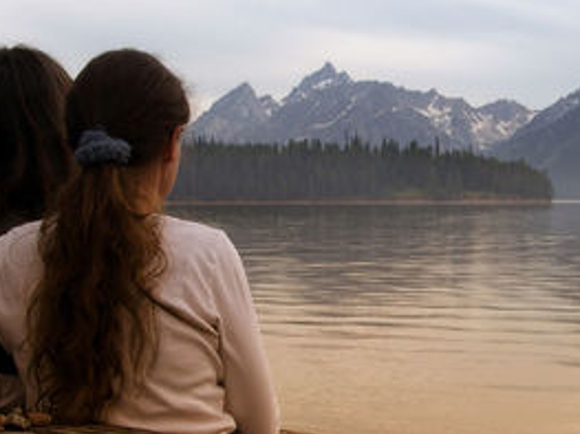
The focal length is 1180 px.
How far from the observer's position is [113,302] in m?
4.38

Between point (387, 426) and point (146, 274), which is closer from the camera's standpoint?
point (146, 274)

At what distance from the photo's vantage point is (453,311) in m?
31.4

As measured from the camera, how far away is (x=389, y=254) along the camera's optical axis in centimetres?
5841

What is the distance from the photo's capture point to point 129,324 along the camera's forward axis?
4.44 meters

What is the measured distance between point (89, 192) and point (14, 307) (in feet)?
2.06

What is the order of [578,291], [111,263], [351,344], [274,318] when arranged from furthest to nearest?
[578,291] > [274,318] > [351,344] > [111,263]

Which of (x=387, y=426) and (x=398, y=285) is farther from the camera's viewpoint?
(x=398, y=285)

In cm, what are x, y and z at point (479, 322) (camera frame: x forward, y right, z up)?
(2893, 469, -264)

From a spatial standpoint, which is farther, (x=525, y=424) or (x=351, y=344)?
(x=351, y=344)

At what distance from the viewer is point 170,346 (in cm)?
456

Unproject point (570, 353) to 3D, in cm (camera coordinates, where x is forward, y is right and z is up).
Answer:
(2326, 562, -277)

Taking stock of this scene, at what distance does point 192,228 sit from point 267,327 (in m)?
23.7

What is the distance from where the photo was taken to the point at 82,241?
4.34 m

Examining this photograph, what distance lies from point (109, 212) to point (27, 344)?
2.32 ft

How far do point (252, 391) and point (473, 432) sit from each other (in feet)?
38.8

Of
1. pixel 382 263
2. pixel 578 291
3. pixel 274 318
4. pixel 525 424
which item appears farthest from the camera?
pixel 382 263

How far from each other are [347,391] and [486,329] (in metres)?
9.14

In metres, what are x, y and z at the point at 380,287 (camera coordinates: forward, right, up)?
(38.81, 2.98, -2.33)

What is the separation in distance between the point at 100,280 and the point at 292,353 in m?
19.6

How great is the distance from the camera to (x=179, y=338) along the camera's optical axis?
14.9 feet

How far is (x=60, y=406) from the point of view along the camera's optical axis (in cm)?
461

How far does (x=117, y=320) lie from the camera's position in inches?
174
